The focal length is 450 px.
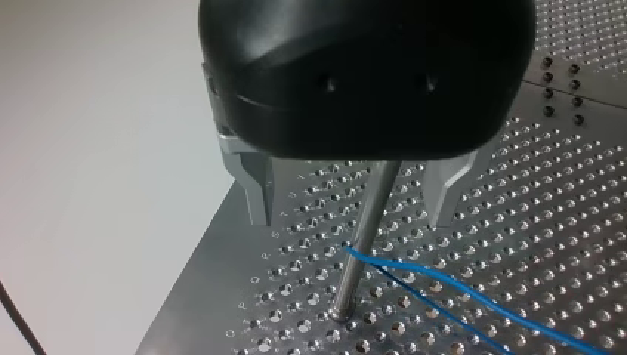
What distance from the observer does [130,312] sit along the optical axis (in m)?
0.294

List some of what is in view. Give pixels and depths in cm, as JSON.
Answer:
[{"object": "upright post", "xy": [361, 244], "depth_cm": 23.2}, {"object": "perforated table", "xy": [533, 222], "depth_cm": 37.0}]

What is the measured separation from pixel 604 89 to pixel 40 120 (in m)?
0.565

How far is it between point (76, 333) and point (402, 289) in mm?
216

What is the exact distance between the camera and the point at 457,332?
30.4 cm

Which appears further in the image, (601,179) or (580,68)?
(580,68)

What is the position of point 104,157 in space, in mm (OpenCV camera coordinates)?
(-177, -28, 373)

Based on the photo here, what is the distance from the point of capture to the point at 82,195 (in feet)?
1.140

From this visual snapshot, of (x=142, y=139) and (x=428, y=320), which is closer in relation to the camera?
(x=428, y=320)

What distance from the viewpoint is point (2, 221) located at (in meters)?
0.327

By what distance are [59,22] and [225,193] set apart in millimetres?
301

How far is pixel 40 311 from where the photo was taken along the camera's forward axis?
28.9cm

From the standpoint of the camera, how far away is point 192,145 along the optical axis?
391 mm

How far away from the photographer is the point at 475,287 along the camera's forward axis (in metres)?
0.328

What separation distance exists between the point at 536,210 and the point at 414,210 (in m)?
0.105

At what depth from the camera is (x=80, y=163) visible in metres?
0.367

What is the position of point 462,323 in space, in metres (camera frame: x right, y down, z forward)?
(0.097, 0.089, 0.305)

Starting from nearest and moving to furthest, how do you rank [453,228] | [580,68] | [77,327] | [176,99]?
[77,327] → [453,228] → [176,99] → [580,68]
